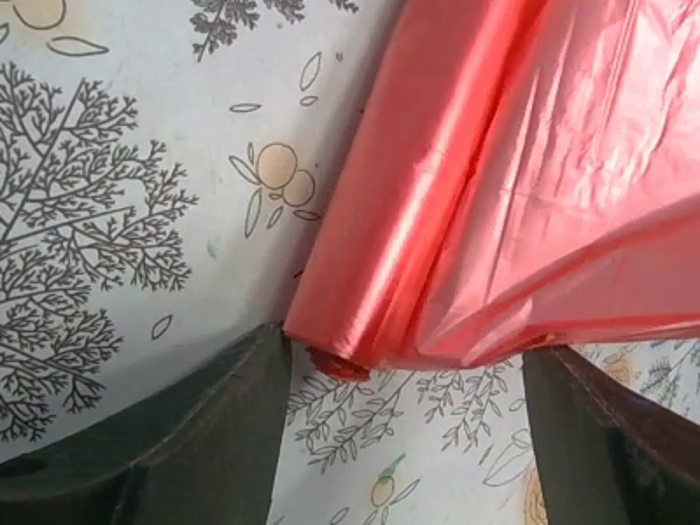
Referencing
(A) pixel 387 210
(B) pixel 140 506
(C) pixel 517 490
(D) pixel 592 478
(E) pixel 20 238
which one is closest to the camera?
(B) pixel 140 506

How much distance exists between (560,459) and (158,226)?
85 mm

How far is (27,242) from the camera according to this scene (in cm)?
12.2

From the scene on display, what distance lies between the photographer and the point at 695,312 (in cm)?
14.6

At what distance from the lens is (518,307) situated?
0.477 ft

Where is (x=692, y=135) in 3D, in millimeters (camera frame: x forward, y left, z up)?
(156, -81, 30)

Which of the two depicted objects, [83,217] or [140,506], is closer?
[140,506]

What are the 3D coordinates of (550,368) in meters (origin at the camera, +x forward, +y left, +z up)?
(0.120, -0.036, -0.019)

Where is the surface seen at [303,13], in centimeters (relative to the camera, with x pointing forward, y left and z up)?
(14.7, 1.0, 5.3)

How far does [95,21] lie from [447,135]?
0.070m

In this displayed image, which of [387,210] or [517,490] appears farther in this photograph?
[517,490]

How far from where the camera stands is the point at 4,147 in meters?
0.117

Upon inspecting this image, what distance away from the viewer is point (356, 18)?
0.156 metres

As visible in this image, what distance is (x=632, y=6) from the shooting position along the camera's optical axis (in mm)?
150

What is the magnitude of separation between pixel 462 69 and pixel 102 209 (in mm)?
78

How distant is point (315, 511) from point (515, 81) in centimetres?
11.4

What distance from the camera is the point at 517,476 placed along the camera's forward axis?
0.740 ft

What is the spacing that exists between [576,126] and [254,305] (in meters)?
0.081

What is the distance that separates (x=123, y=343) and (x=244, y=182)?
0.040m

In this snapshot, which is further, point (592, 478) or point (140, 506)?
point (592, 478)

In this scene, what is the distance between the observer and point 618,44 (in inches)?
5.89

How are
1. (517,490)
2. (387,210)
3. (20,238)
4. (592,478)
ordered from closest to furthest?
1. (592,478)
2. (20,238)
3. (387,210)
4. (517,490)

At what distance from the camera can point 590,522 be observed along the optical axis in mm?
92
